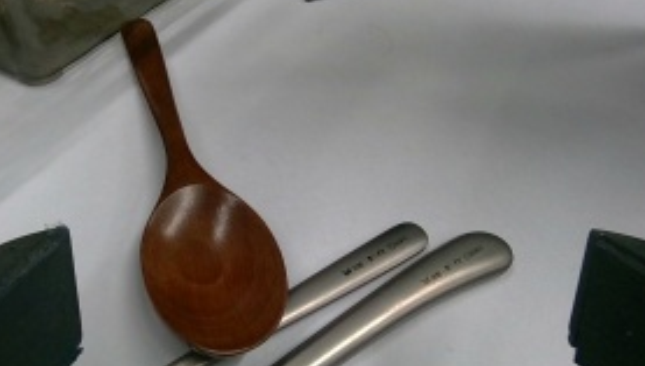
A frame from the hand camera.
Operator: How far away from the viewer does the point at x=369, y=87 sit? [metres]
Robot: 0.247 m
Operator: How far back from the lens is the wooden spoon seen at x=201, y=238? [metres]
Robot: 0.150 m
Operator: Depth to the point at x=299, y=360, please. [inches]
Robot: 5.7 in
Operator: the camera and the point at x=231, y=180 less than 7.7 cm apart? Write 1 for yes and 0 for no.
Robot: 0
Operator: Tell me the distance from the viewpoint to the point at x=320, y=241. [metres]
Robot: 0.178 m
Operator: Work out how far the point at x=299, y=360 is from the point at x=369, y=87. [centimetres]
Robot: 14.4 cm
